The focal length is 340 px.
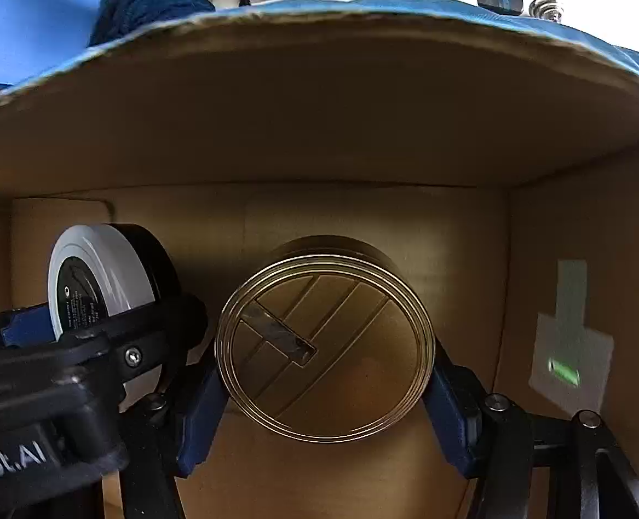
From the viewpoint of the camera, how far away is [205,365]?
93 millimetres

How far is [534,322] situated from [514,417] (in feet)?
0.207

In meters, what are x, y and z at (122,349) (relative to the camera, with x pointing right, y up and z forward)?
(-0.053, -0.024, 0.077)

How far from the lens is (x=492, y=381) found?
14.0 centimetres

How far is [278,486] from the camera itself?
158mm

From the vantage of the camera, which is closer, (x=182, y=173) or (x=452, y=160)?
(x=452, y=160)

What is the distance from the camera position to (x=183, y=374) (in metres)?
0.089

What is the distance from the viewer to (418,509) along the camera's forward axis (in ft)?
0.485

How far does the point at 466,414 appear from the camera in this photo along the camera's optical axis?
6.8cm

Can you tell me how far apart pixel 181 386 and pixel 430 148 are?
9.5cm

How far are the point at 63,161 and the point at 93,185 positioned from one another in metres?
0.051

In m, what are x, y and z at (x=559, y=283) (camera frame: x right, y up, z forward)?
(0.084, -0.009, 0.096)

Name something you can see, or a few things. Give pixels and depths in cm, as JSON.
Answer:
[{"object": "open brown cardboard box", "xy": [327, 122], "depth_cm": 7.3}]

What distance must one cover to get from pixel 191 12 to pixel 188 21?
0.591 metres

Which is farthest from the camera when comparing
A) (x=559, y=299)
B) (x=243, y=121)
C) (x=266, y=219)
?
(x=266, y=219)

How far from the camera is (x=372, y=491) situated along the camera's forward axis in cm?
15.1

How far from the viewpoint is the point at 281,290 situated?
89 mm

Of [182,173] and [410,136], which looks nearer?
[410,136]
